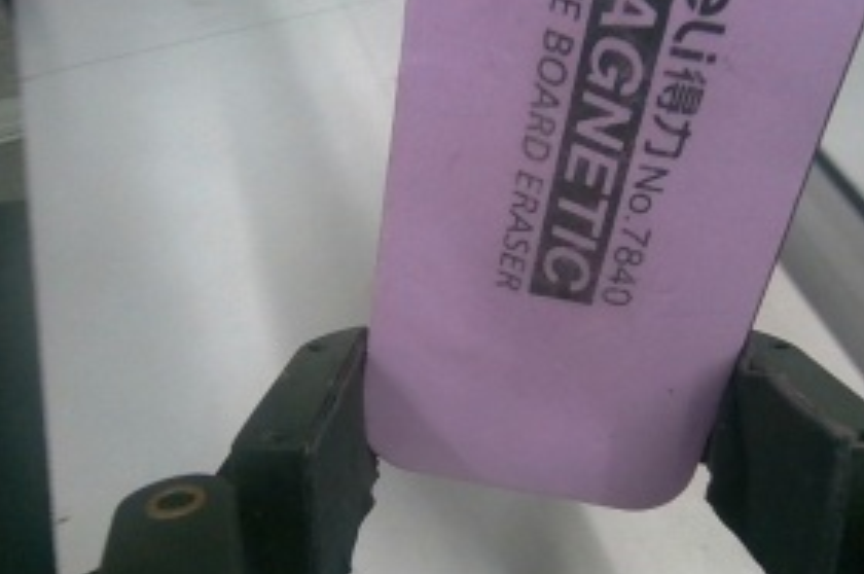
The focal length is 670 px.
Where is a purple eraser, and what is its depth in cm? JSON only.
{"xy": [618, 91], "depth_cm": 6.8}
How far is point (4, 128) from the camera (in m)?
0.98
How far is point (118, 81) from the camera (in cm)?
21.3
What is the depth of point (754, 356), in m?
0.08
